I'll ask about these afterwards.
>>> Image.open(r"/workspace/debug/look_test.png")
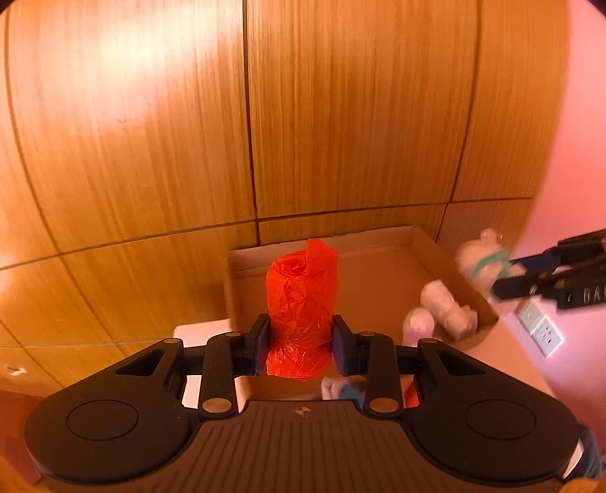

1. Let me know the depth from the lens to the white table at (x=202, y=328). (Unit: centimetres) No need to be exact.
34cm
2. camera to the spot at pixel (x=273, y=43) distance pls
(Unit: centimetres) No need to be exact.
26cm
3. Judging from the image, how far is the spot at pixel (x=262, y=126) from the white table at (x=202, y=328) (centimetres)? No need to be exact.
26cm
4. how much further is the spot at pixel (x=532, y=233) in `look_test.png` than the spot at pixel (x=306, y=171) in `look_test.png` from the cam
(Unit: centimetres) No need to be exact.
20cm
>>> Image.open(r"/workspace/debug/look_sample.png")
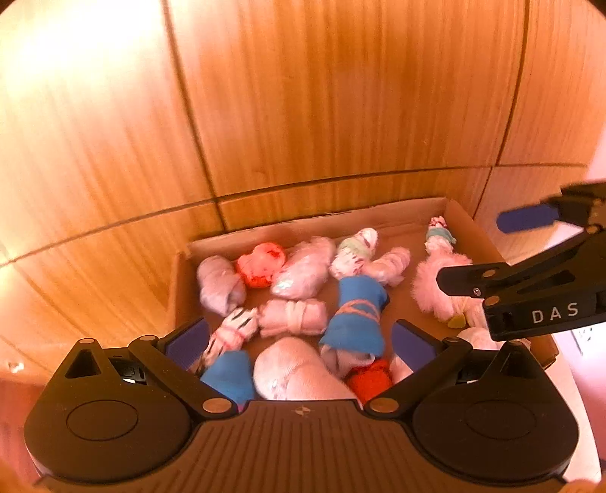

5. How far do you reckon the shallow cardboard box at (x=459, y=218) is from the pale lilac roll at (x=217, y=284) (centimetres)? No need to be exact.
25cm
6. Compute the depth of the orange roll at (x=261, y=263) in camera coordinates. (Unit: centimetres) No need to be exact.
25cm
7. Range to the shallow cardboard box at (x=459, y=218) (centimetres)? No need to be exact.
26cm
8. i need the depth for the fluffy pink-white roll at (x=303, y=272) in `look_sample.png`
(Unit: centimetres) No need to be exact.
24cm
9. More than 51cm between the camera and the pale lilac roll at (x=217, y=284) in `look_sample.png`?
no
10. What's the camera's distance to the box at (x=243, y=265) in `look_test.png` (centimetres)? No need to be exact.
41cm
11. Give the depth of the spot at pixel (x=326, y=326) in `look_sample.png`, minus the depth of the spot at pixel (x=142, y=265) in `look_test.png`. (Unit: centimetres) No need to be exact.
-16cm
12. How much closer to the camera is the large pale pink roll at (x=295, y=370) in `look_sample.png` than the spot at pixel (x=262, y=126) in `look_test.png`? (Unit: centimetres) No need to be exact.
15cm
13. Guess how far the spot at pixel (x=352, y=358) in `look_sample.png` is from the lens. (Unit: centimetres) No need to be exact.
19cm
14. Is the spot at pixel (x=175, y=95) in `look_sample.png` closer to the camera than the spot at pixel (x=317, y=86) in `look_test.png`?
yes
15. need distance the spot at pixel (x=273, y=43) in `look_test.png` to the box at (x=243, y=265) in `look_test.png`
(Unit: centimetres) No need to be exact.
30cm
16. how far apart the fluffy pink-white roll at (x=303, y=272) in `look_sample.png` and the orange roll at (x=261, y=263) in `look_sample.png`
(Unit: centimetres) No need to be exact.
4cm
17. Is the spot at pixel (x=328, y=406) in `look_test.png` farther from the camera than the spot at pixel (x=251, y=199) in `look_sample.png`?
no
